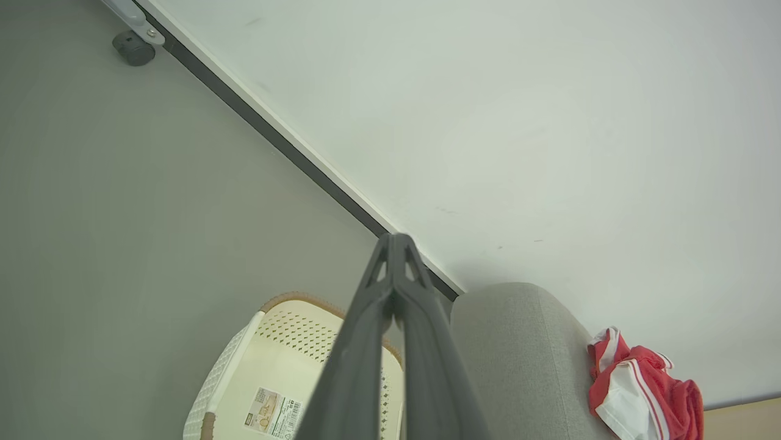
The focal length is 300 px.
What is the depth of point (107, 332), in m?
0.356
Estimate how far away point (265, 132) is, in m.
0.675
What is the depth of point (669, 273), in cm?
75.8
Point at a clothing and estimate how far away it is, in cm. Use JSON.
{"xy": [640, 385], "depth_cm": 48.7}
